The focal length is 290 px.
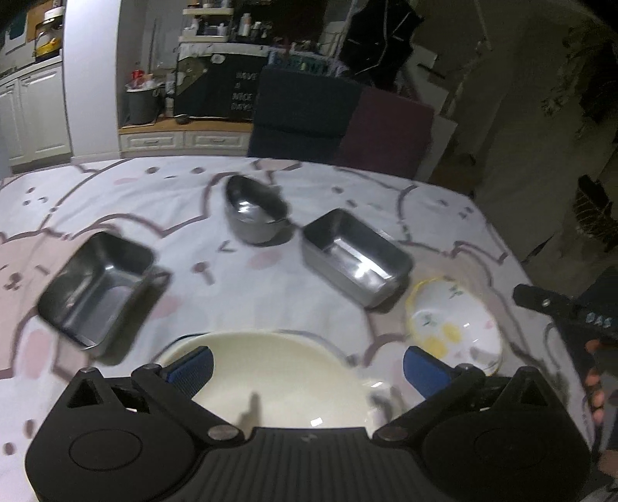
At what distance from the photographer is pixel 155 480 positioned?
0.132ft

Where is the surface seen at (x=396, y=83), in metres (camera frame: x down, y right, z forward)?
(-1.426, 0.633, 1.658)

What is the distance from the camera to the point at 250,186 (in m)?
0.411

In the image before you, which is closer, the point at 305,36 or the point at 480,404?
the point at 480,404

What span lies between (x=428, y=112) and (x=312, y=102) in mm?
1281

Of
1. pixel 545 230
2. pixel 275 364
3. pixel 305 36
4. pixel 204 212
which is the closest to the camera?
pixel 275 364

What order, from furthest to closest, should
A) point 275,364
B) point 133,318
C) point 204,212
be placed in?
point 204,212 → point 133,318 → point 275,364

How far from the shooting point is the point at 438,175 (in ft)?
8.025

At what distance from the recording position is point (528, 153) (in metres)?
1.930

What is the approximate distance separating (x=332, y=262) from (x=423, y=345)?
0.498 ft

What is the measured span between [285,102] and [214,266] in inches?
35.64

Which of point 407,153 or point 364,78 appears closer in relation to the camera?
point 364,78

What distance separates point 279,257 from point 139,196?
257 millimetres

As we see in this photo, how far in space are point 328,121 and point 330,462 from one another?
120.5 centimetres

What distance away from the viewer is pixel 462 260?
0.482m

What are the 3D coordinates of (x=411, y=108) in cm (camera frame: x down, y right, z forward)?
(-121.6, 72.4, 167.0)

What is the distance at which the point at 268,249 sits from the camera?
1.260ft

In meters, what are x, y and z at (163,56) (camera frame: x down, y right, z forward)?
(-1.732, -1.107, 1.497)

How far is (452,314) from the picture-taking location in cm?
37.4

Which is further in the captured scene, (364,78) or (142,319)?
(364,78)

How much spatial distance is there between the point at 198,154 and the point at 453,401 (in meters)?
2.217

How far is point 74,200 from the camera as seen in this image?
35.8cm

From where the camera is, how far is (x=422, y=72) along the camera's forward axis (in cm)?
158.4
